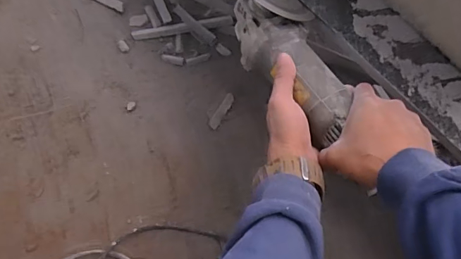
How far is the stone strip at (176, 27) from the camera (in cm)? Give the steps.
Endpoints: (132, 36), (233, 20)
Actual size ≈ 18.7 cm
Apparent size = √((233 − 132)² + (36 − 20)²) = 102 px
Focal length ≈ 420 px
Depth = focal length × actual size ÷ apparent size = 420 × 18.7 ÷ 102 = 77.0 cm
